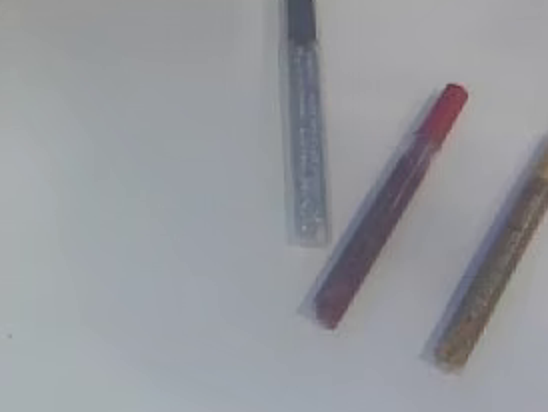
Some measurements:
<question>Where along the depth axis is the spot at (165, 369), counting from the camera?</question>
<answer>Approx. 0.390 meters</answer>
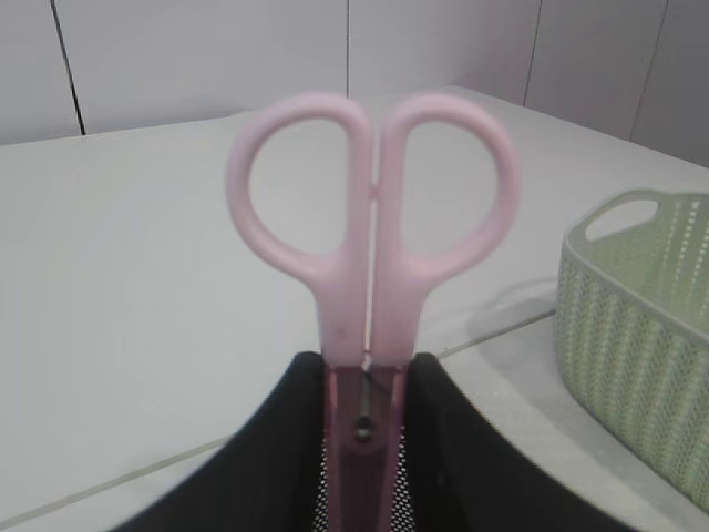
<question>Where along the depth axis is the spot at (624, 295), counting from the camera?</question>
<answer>Approx. 0.250 meters</answer>
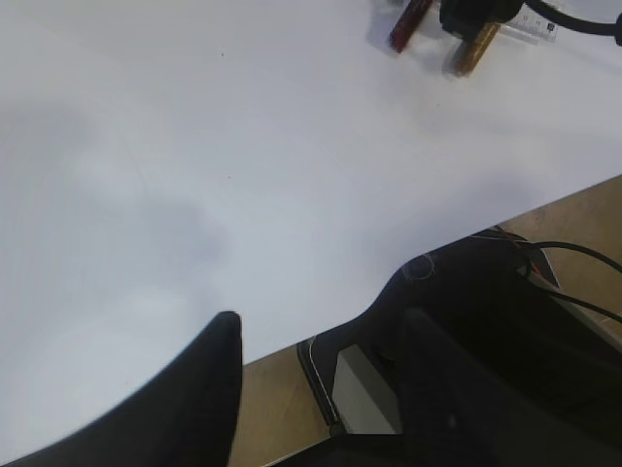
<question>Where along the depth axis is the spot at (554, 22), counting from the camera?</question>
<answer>Approx. 0.348 meters</answer>
